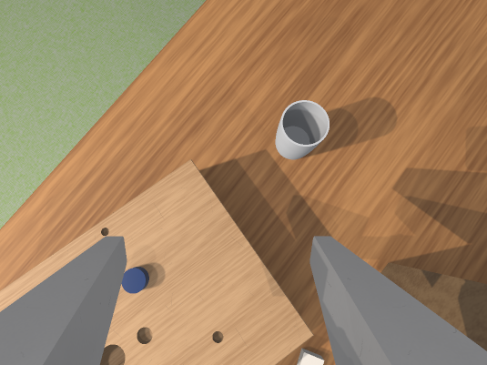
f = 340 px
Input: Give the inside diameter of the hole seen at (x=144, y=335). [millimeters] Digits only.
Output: 11
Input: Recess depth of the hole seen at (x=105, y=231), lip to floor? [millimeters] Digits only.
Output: 5
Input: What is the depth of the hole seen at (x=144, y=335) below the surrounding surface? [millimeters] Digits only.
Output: 7
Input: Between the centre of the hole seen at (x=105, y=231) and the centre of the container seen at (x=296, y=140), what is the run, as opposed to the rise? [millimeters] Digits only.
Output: 173
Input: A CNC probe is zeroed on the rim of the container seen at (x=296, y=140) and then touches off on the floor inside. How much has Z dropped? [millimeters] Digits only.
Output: 57
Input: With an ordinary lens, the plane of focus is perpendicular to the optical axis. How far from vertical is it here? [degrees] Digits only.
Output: 82
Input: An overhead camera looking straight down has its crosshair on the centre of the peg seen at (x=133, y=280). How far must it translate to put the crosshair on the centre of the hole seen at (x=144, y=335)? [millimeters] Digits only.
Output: 39
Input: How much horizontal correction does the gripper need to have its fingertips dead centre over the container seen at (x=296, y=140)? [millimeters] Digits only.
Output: 107
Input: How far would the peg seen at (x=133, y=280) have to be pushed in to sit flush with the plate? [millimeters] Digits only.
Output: 10
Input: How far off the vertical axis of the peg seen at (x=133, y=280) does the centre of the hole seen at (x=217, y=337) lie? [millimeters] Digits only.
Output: 71
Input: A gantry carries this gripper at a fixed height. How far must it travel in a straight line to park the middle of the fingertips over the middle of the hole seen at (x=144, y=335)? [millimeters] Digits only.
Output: 87
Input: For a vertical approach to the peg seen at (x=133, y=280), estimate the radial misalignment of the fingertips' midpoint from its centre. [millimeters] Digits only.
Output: 70
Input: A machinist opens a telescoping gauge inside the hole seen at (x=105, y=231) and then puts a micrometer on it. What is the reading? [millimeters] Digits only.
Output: 6
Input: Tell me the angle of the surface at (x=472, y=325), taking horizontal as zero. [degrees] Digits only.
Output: 90
